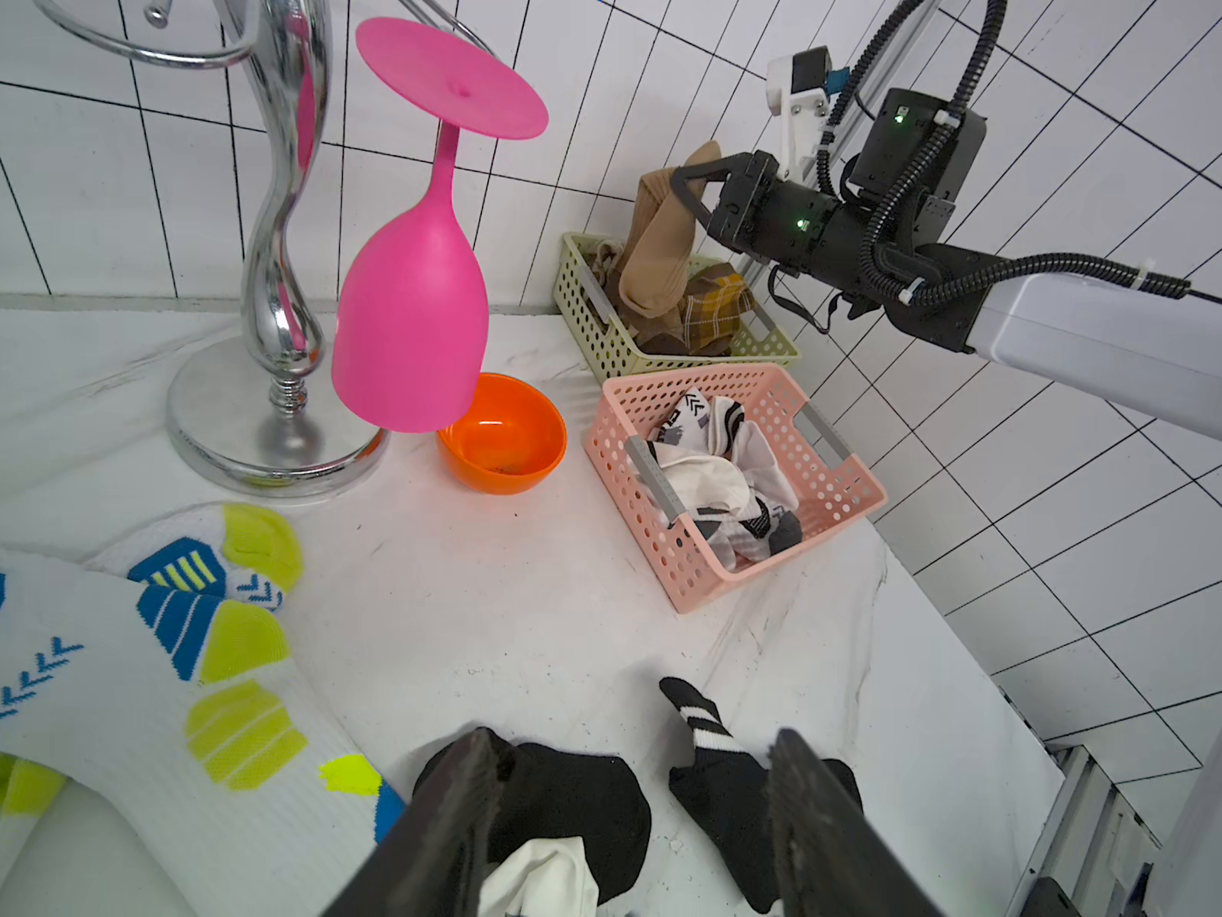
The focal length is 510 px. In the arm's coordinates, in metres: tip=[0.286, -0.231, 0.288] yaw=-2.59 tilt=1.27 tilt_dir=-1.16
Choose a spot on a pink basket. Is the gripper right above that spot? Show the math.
Pink basket: pixel (695, 571)
Spot straight below the gripper: (396, 907)
Gap right in the image ≈ 0.173 m
Gap up in the image ≈ 0.203 m
Image right, in the arm's axes = (cos(yaw), sin(yaw)) = (cos(-2.59), sin(-2.59)) = (-0.852, -0.524)
Image up, in the arm's axes = (-sin(yaw), cos(yaw)) = (0.524, -0.852)
Move = gap right * image right + gap up * image up = 0.173 * (-0.852, -0.524) + 0.203 * (0.524, -0.852) = (-0.041, -0.264) m
Target = tip + move = (0.286, -0.231) + (-0.041, -0.264) = (0.245, -0.495) m
Length of the move = sqrt((-0.041)^2 + (-0.264)^2) = 0.267 m
Lined up (within 0.02 m)? 0.267 >= 0.02, so no
